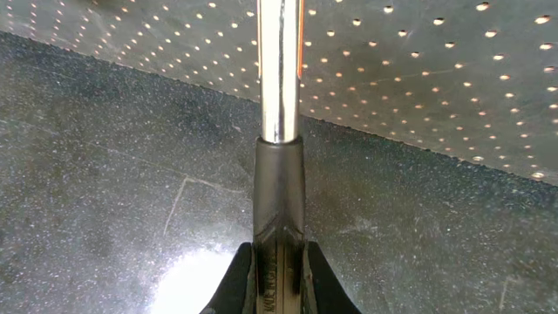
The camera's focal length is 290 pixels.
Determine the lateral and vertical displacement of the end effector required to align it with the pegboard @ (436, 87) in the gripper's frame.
Move the gripper 101 millimeters to the right and 27 millimeters up.
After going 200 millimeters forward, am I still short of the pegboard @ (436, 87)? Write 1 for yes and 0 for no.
0
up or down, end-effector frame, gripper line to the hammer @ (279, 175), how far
Move 34 millimeters up.
